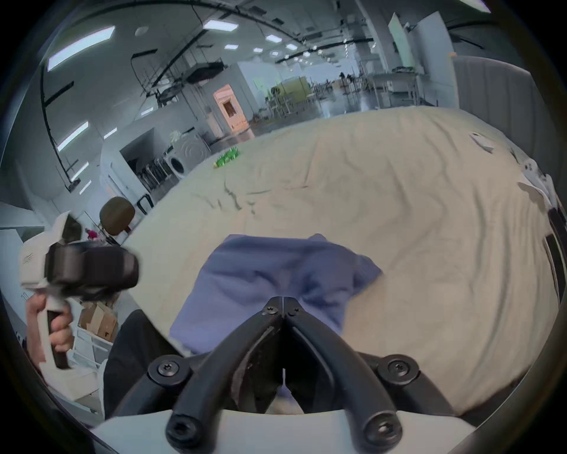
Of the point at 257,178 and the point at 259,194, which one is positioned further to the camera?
the point at 257,178

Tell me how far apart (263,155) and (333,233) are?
1.733 feet

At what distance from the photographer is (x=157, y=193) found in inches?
215.12

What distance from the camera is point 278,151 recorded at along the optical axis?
62.1 centimetres

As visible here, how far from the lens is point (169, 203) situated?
808 mm

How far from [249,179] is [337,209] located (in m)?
0.337

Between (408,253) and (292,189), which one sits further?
(292,189)

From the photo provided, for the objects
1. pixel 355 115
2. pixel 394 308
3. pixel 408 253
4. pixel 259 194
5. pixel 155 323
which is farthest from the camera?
pixel 355 115

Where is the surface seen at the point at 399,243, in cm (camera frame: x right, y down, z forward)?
(15.8, 2.2, 19.4)

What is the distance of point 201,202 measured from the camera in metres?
0.551

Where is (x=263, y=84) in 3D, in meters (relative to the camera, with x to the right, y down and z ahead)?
(-0.808, -5.790, 5.158)

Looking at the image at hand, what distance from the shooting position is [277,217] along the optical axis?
0.330 meters

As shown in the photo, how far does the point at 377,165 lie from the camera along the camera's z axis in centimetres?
32.9

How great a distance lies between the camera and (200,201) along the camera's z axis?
0.568m

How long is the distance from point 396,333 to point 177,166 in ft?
10.704

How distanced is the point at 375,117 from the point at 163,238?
1.008 meters

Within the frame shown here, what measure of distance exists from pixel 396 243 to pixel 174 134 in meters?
3.444

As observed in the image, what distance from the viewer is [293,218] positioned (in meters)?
0.309

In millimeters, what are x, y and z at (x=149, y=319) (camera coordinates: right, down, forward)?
(-294, 203, 251)

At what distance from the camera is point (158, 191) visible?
548.8cm

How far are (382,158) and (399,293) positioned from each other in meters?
0.327

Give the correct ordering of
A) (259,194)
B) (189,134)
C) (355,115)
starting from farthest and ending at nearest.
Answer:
1. (189,134)
2. (355,115)
3. (259,194)
